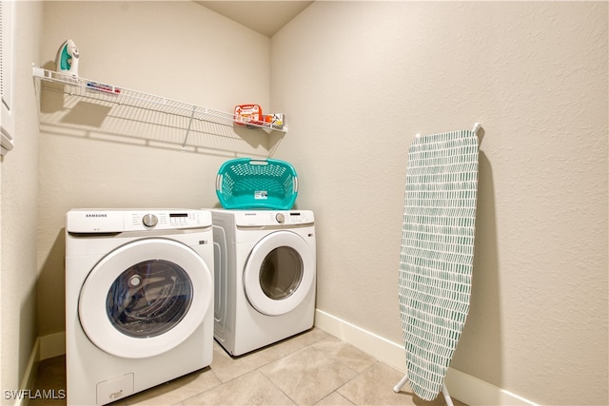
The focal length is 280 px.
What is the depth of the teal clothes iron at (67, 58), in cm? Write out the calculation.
Opposite edges: (70, 38), (67, 75)
Real size across the line of sight ~ 19.6 cm
Size in the image = sqrt((70 - 67)**2 + (75 - 38)**2) = 37 px
Depth = focal length * real size / size in the image = 280 * 19.6 / 37 = 148.3 cm
